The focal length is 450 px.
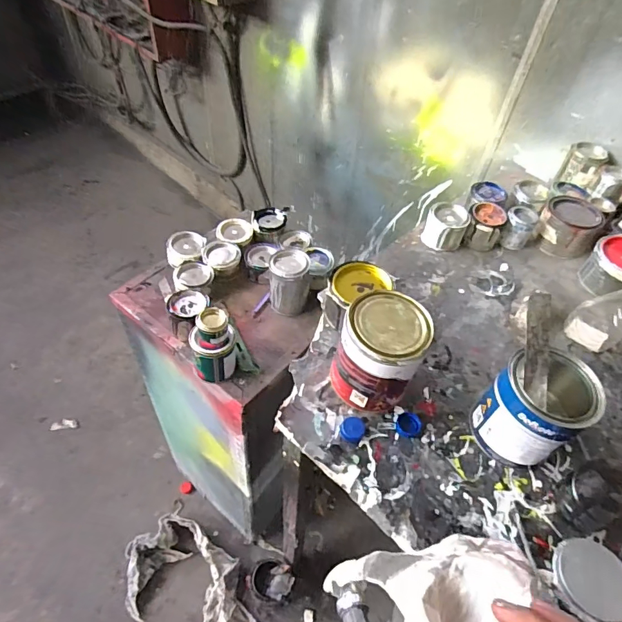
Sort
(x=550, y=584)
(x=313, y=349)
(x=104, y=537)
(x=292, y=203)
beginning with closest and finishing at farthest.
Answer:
(x=550, y=584) < (x=313, y=349) < (x=104, y=537) < (x=292, y=203)

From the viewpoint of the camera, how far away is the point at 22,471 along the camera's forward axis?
4.871ft

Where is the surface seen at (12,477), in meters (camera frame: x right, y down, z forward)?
(-0.981, 0.547, 1.469)

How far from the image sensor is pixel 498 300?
0.769m

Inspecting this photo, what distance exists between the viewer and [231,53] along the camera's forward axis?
1.521 m

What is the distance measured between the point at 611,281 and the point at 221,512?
1.195 m

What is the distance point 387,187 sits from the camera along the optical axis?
141.4 centimetres

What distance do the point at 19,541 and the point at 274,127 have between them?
62.87 inches

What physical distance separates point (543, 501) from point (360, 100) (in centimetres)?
111.3

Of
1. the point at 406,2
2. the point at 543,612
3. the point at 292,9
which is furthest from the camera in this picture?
the point at 292,9

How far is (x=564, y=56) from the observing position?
2.928 feet

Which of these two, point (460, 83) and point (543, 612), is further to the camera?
point (460, 83)

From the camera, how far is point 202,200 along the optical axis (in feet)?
7.815

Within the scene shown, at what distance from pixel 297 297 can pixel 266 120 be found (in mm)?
1034

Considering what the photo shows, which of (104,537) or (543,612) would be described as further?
(104,537)

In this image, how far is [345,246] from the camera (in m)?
1.751

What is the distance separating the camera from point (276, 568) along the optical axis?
1211 millimetres

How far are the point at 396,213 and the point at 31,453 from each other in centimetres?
147.1

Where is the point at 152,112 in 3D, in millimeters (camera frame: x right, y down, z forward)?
(-774, -972, 2188)

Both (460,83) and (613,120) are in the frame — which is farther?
(460,83)

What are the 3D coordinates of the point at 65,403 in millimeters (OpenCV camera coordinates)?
(-903, 340, 1644)

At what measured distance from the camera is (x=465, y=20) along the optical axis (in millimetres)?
983

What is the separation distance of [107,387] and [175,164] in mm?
1253
